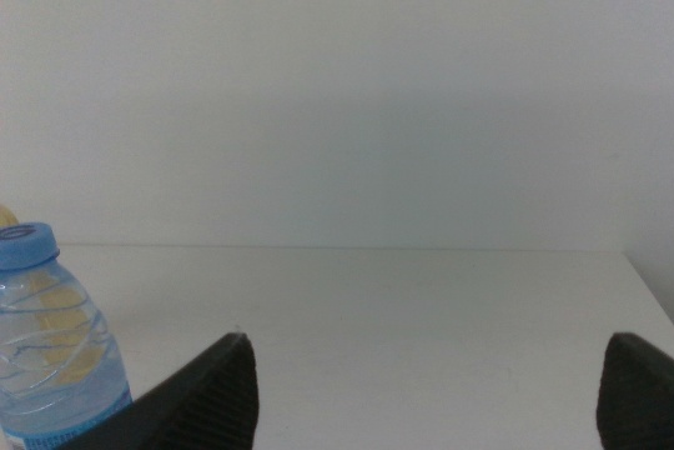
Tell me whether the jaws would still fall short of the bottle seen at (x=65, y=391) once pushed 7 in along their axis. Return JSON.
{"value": false}
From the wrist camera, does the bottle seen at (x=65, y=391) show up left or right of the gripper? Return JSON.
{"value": "left"}
